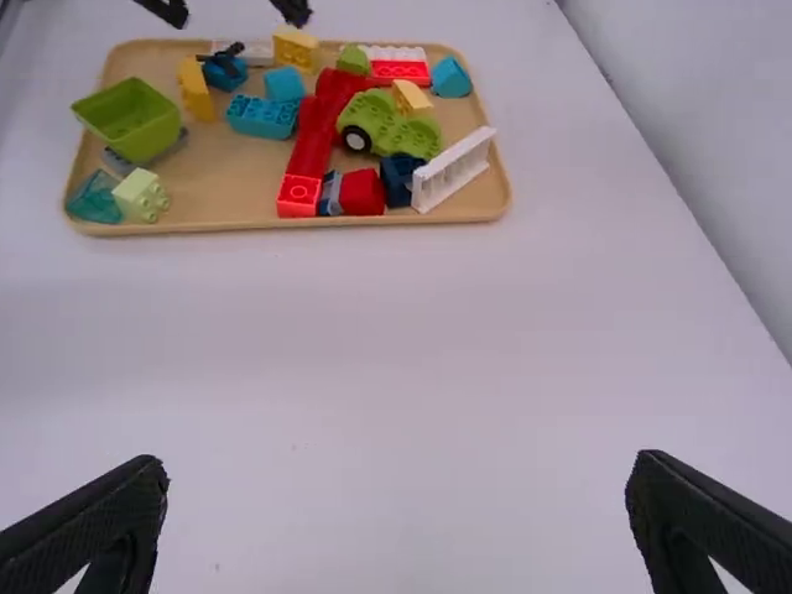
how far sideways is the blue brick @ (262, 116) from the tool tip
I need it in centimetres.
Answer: left by 12.7 centimetres
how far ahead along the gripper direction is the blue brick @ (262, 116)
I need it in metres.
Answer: ~0.407 metres
